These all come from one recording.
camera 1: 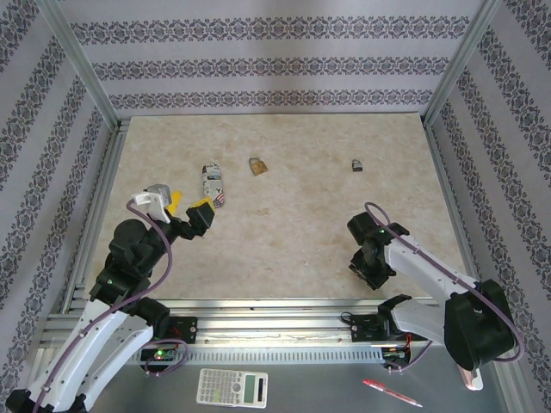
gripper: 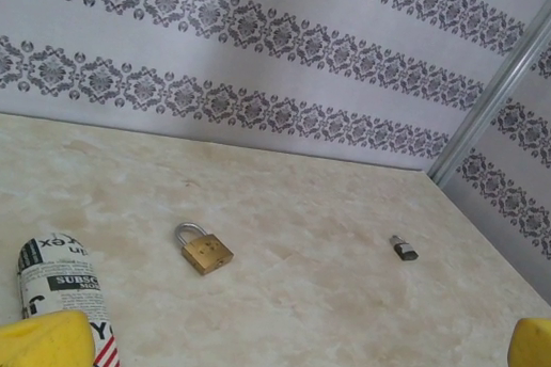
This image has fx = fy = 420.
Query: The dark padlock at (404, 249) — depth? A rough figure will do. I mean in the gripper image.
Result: 0.67 metres
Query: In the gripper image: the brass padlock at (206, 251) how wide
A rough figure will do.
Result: 0.05 metres
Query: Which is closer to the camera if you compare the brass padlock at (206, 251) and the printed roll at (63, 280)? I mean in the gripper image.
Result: The printed roll
